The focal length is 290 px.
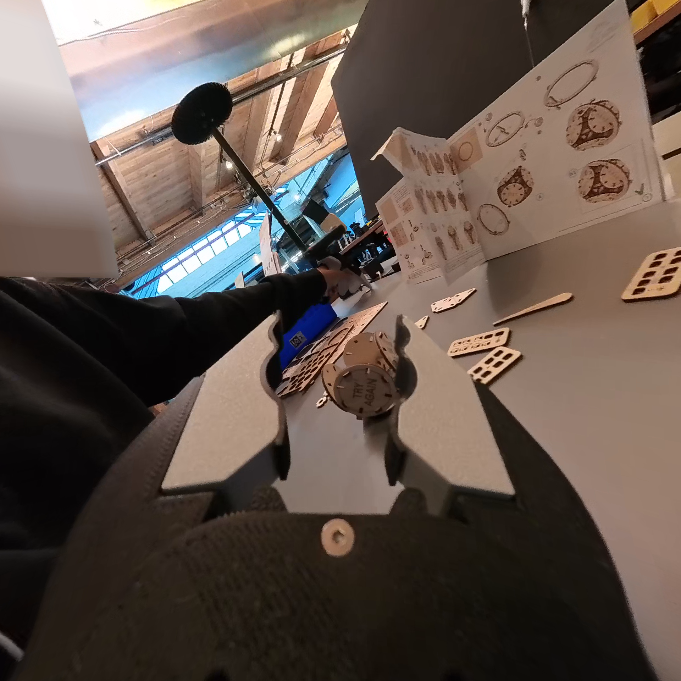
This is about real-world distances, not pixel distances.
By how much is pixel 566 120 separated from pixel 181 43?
313.4 centimetres

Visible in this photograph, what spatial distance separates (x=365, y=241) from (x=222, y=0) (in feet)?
7.224

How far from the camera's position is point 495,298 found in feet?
0.988

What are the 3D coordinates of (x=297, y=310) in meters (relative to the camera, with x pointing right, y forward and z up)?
(-0.096, 0.634, 0.066)

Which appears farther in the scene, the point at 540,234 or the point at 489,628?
the point at 540,234

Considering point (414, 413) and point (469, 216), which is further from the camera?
point (469, 216)

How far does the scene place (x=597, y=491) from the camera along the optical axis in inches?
4.67

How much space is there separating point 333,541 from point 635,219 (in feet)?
1.183

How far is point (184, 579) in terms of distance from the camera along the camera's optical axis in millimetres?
45

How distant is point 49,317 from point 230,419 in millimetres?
424

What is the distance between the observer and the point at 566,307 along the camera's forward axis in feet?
0.723

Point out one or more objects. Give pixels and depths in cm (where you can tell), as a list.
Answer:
- dark sleeve (184,324): 49.5 cm
- perforated wooden sheet (331,350)
- wooden stick (534,308): 23.9 cm
- unfolded instruction sheet (552,166): 30.3 cm
- round wooden model assembly (363,383): 23.9 cm

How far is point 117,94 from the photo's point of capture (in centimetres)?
203.2

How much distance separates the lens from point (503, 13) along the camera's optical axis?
0.311 meters

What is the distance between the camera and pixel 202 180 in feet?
16.320

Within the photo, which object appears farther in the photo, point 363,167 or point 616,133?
point 363,167

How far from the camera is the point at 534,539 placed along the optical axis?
0.053 metres

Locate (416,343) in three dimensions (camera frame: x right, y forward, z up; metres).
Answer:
(0.029, 0.109, -0.001)
